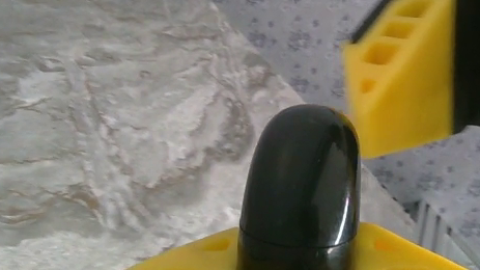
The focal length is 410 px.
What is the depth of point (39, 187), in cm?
33.8
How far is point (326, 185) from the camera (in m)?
0.07
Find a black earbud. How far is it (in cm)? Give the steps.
Pixel: (300, 211)
Edge pixels: (240, 222), (356, 230)
Apparent size = √((356 − 240)² + (230 − 222)²) = 116 px
True size ≈ 1.9 cm
Distance = focal length × true size ÷ apparent size = 410 × 1.9 ÷ 116 = 6.7 cm
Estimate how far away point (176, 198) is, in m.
0.42
